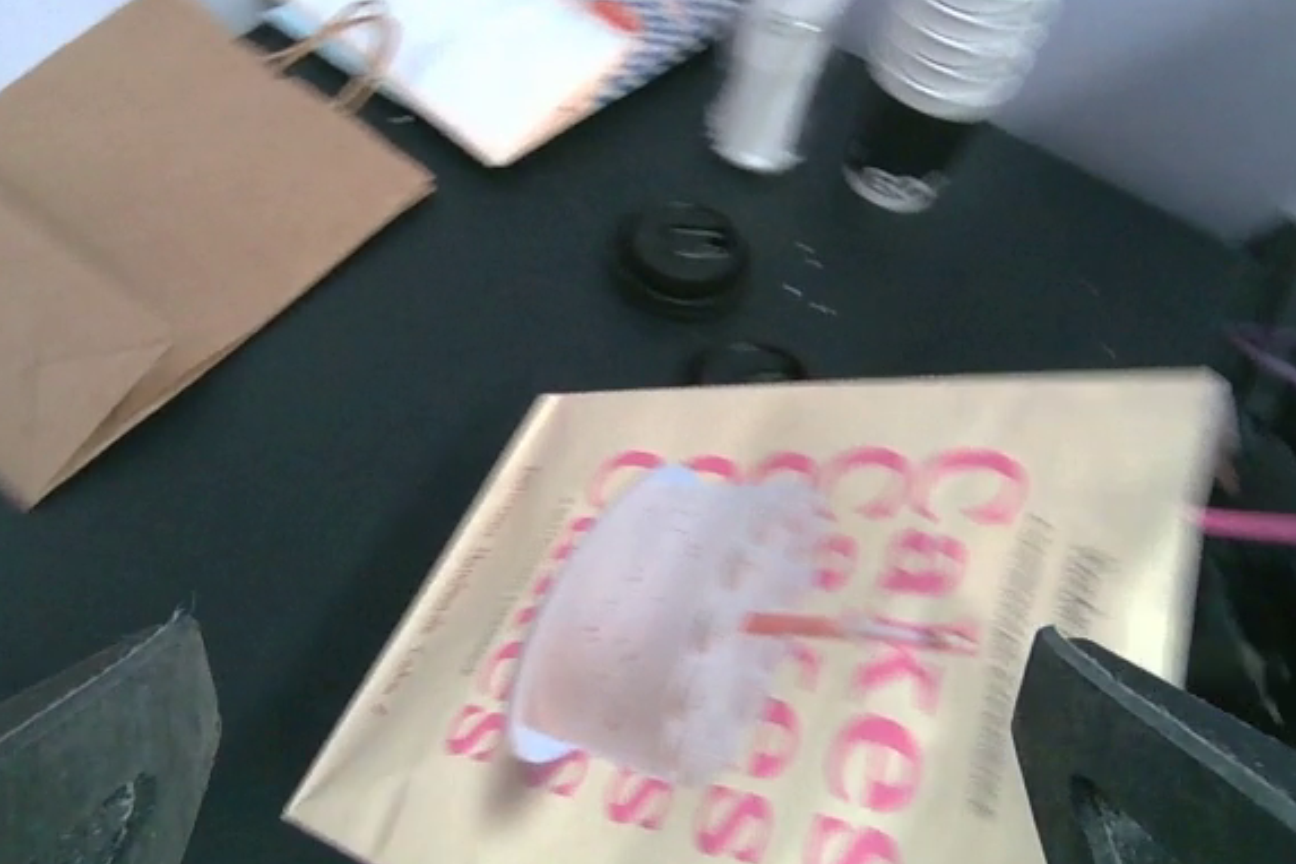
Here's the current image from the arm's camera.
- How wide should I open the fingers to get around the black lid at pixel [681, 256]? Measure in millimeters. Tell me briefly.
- Around 84 mm across.
